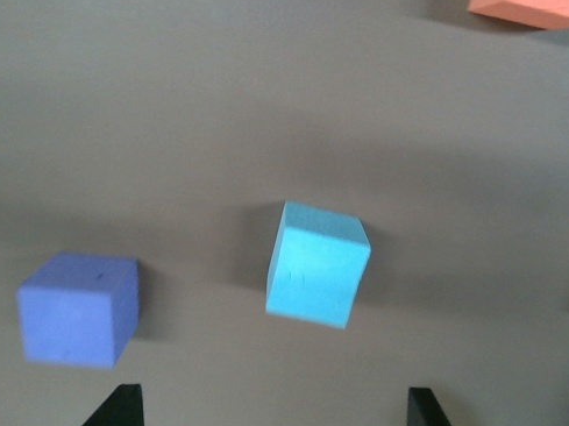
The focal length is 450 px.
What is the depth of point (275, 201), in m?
0.34
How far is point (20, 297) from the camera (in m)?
0.30
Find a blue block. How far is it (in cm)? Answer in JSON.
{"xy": [79, 302], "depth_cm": 30.5}
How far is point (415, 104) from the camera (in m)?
0.32
